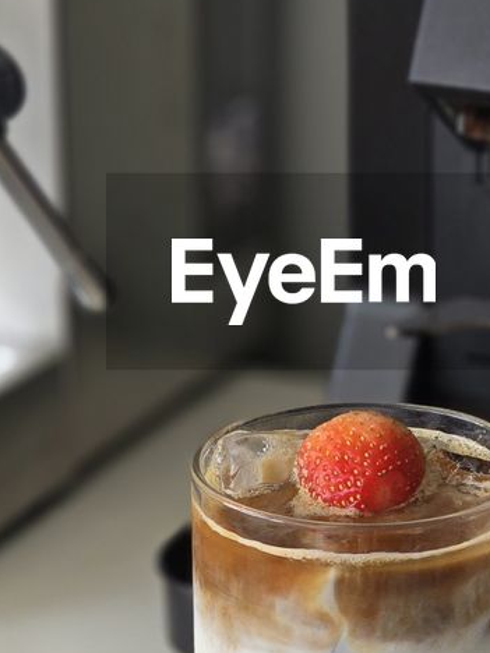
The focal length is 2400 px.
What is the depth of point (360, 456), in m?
0.757
